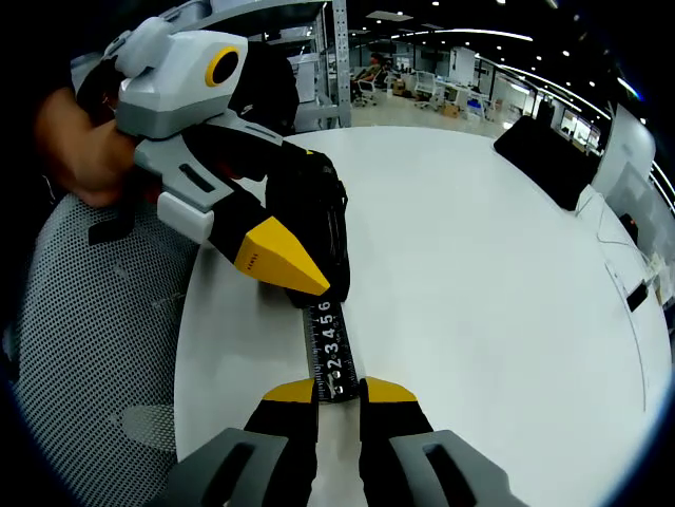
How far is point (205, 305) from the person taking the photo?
0.167 m

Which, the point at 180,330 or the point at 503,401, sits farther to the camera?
the point at 180,330

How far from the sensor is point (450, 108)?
2805 mm

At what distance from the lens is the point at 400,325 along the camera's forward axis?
0.150m

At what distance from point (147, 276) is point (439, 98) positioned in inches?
177.94

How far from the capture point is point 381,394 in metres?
0.084

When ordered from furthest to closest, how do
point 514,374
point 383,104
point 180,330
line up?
point 383,104 → point 180,330 → point 514,374

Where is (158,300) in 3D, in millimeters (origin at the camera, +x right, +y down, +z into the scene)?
(-179, 33, 167)

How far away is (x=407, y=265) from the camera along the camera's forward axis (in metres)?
0.181

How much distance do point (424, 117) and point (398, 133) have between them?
324.1cm

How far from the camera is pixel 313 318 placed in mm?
143

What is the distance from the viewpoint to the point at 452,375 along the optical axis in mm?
123

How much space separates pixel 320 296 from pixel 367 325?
3.9 centimetres

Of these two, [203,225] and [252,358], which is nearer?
[203,225]

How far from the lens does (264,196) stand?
274mm

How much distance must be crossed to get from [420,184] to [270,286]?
0.217m

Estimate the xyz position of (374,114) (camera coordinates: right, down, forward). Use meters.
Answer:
(0.522, -2.244, 2.715)

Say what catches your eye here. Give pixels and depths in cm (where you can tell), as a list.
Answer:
- mesh chair (95, 349)
- case (311, 218): 13.0 cm
